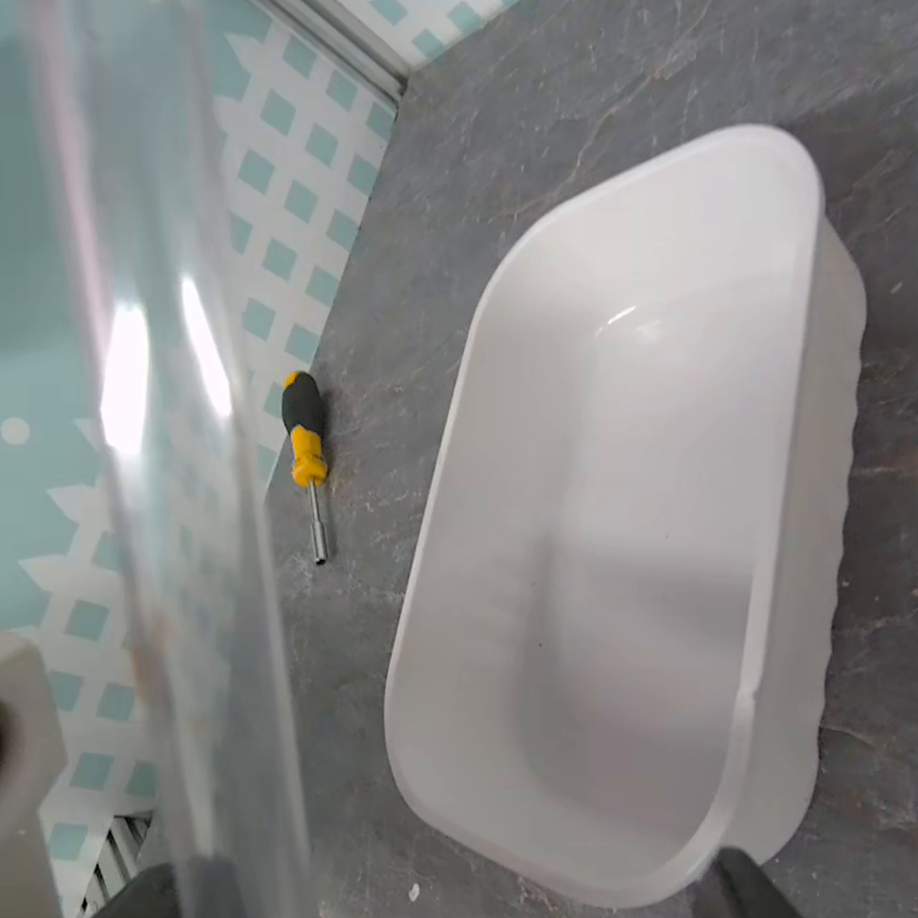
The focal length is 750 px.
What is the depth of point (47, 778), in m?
0.13
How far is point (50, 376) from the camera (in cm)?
63.5
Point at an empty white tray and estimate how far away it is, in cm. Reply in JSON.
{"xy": [786, 426], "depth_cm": 21.2}
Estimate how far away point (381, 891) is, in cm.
38.0
